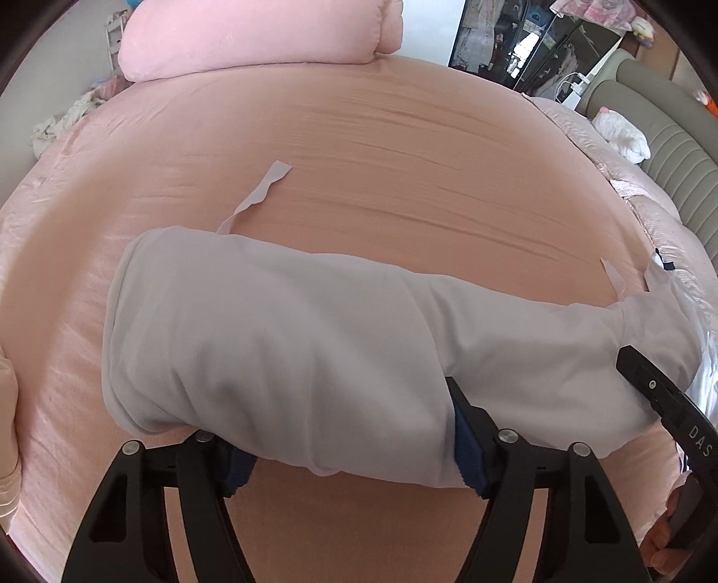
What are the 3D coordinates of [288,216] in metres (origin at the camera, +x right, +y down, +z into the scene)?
(-0.047, -0.065, 0.187)

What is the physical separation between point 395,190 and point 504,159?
205 millimetres

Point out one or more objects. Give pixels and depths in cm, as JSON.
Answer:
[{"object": "wide peach-pink bed sheet", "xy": [404, 148], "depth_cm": 25.8}, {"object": "pale grey-white soft cotton garment", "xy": [287, 341], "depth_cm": 8.9}]

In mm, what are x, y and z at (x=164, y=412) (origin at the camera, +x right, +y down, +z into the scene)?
(-71, 39, 82)

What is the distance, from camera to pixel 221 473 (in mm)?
63

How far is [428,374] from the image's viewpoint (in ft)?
0.314

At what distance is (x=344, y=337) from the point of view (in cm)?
9.7

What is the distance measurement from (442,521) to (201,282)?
0.508ft

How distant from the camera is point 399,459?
0.088 metres

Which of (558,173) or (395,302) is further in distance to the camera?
(558,173)

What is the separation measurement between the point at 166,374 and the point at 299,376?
0.047 meters

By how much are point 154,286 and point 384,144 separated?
0.852 feet

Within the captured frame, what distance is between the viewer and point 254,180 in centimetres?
20.6

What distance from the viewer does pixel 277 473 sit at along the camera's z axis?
0.362 feet

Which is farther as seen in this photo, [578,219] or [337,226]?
[578,219]

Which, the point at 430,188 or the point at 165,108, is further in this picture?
the point at 165,108

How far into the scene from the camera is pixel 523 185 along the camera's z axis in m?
0.262

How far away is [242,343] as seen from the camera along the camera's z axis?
0.274 feet
